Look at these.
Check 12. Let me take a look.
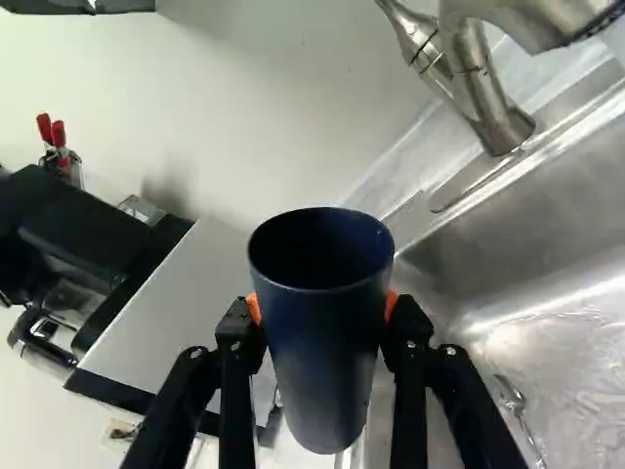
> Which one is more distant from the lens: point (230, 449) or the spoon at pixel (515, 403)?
spoon at pixel (515, 403)
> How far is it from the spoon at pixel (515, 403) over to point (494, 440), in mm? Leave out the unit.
358
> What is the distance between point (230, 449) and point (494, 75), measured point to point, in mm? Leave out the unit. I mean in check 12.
327
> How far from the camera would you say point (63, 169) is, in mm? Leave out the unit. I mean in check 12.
463
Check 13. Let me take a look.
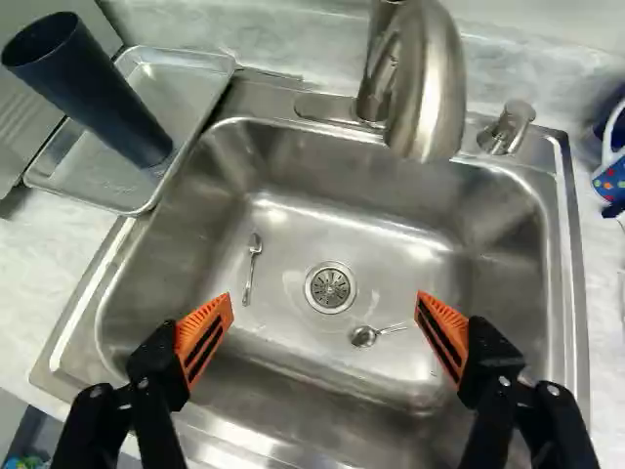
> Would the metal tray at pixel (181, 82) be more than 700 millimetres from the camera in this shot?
No
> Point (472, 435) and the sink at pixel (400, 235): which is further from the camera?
sink at pixel (400, 235)
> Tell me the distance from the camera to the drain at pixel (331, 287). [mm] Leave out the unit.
501
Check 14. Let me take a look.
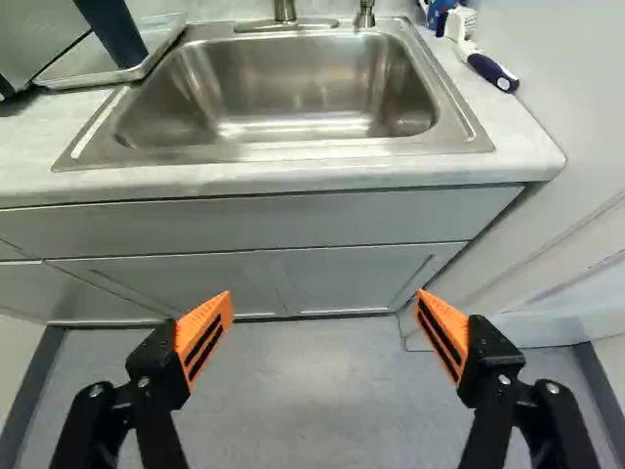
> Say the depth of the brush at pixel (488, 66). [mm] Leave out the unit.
406
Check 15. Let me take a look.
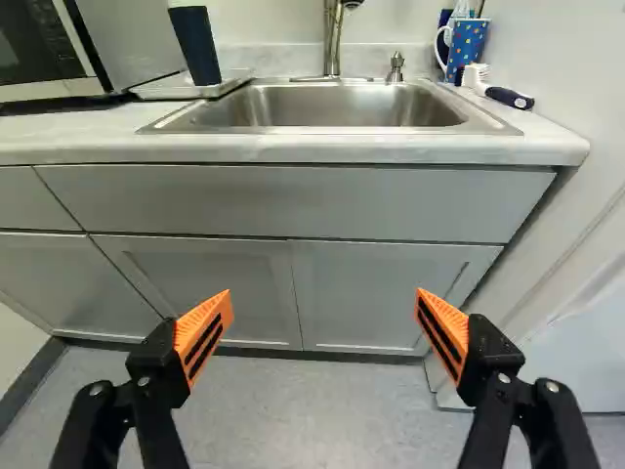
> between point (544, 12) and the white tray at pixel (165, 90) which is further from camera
white tray at pixel (165, 90)
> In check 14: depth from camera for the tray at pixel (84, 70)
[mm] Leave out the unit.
475
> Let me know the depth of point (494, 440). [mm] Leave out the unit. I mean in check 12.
81
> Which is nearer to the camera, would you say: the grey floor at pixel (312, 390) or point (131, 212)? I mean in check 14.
point (131, 212)
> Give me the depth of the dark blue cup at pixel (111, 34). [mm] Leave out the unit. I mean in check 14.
426
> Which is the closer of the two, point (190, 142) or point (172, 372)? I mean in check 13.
point (172, 372)
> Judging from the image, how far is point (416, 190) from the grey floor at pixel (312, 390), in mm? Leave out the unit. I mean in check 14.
891
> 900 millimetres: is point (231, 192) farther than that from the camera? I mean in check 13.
No
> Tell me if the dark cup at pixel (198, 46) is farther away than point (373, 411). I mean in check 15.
No
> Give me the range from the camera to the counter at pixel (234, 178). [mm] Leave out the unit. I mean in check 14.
313
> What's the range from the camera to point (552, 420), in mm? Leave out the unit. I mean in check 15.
86
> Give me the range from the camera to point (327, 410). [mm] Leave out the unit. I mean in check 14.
885
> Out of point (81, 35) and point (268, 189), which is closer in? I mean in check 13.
point (81, 35)
